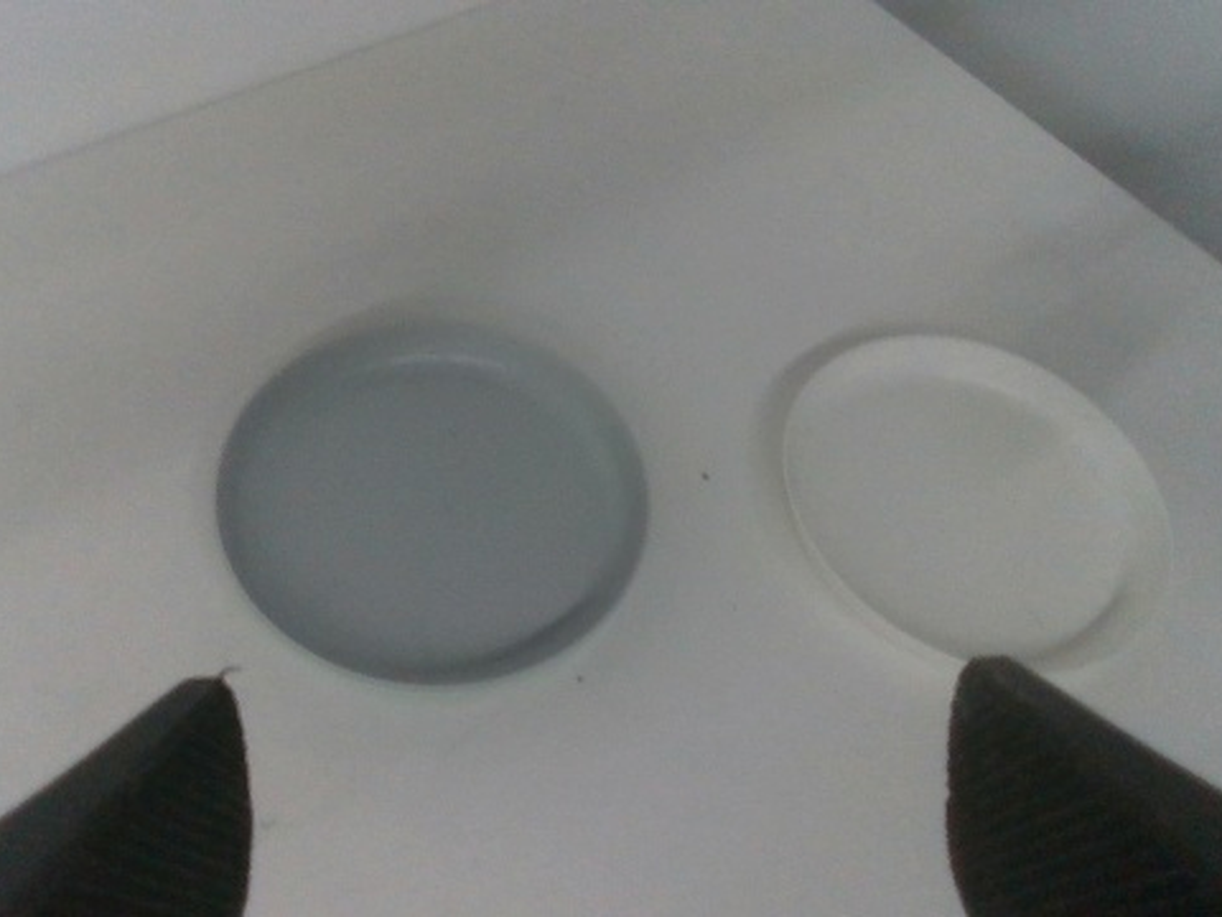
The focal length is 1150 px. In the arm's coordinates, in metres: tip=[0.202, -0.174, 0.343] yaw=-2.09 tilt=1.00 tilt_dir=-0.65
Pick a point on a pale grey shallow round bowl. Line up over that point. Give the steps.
Pale grey shallow round bowl: at (434, 497)
Where the gripper would land: below the image
Error right in the image ≈ 0.001 m
Error up in the image ≈ 0.252 m
Image right, in the arm's axes = (cos(yaw), sin(yaw)) = (cos(-2.09), sin(-2.09)) = (-0.496, -0.868)
Image up, in the arm's axes = (-sin(yaw), cos(yaw)) = (0.868, -0.496)
Move = error right × image right + error up × image up = 0.001 × (-0.496, -0.868) + 0.252 × (0.868, -0.496) = (0.218, -0.126) m
Goal = tip + move = (0.202, -0.174) + (0.218, -0.126) = (0.420, -0.300) m
Distance to move = √(0.218² + (-0.126)²) = 0.252 m
Lined up to begin with (within 0.02 m)? 0.252 ≥ 0.02, so no
